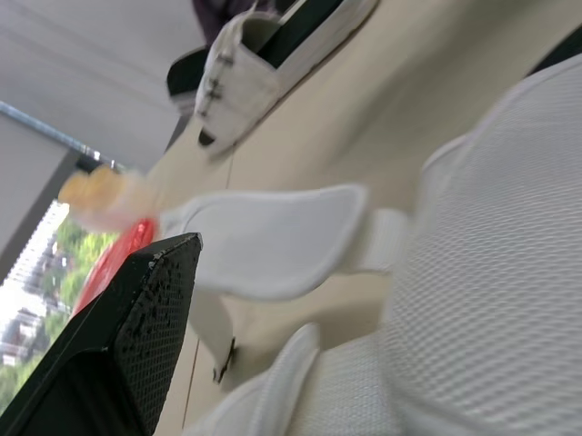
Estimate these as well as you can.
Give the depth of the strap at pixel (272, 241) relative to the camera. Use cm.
Close to 13.6 cm.
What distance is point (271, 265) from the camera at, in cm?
It's about 13.0 cm away.
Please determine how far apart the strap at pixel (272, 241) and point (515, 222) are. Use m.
Around 0.082 m, point to point.
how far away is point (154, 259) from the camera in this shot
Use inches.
That's 2.9 in.
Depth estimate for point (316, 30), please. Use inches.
Approximately 13.2 in.
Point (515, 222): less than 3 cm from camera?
No.
